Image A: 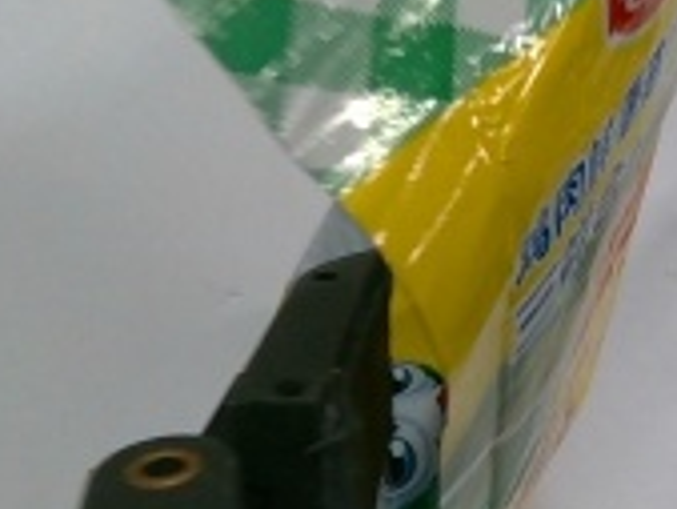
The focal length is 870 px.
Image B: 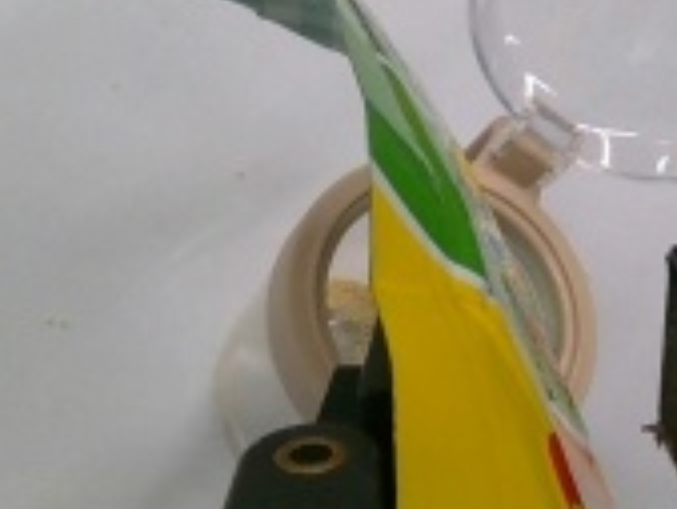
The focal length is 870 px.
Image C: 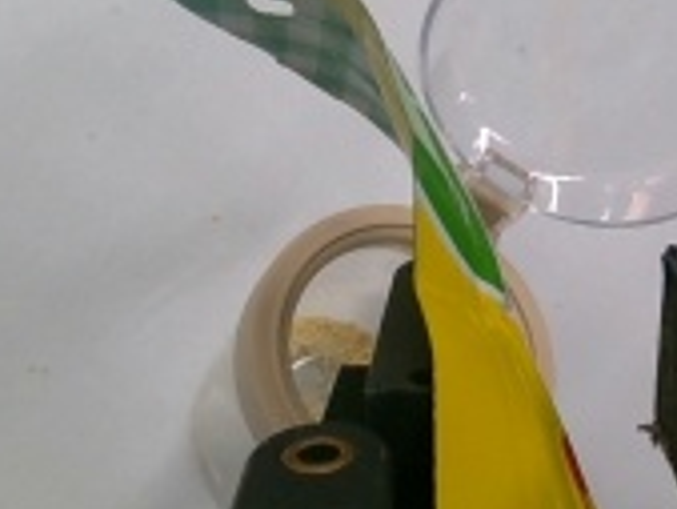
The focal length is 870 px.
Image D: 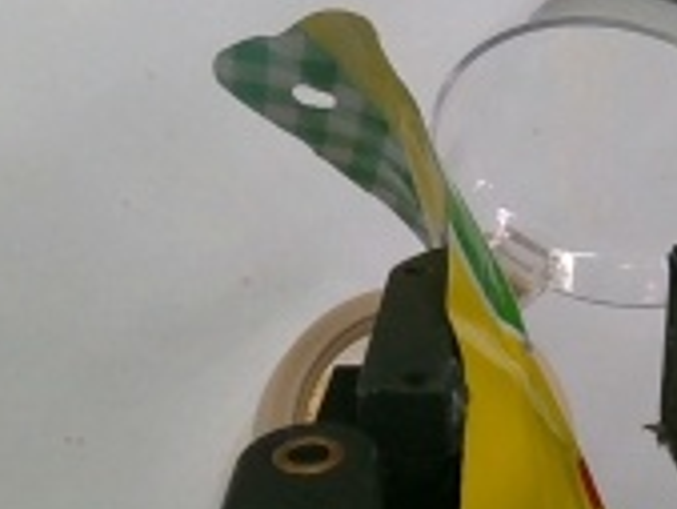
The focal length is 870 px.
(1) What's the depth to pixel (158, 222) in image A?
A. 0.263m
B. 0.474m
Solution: A
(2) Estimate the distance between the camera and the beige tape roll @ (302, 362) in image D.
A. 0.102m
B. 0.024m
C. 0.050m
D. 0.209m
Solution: D
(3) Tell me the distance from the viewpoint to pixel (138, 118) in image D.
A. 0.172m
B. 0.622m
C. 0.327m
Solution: C
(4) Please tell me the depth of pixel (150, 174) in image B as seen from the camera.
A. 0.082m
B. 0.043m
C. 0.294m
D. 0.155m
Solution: C
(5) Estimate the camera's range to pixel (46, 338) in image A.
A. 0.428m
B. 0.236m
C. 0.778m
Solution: B
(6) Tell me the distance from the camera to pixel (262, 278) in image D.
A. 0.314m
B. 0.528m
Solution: A
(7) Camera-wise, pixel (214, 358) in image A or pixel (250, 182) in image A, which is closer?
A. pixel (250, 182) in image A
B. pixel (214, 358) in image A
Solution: B
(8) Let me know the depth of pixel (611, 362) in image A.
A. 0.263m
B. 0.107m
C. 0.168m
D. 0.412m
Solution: A
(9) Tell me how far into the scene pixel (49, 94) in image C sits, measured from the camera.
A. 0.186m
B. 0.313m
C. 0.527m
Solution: B
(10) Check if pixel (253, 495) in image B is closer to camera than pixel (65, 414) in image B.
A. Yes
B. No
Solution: A
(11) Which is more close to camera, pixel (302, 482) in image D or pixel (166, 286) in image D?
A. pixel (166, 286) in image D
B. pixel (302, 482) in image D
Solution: B
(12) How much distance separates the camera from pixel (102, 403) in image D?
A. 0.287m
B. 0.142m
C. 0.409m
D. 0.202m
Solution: A
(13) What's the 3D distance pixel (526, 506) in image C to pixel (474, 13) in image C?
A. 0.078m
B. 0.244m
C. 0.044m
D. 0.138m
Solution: D
